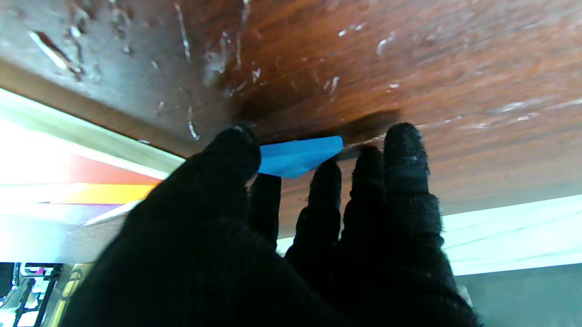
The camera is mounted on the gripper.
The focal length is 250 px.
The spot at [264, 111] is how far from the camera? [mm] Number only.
104
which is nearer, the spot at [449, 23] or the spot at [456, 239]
spot at [449, 23]
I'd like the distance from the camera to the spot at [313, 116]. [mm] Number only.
109
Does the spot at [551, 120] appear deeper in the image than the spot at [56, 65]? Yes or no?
Yes
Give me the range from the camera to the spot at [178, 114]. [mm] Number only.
103
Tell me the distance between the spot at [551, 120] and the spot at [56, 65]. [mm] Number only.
202
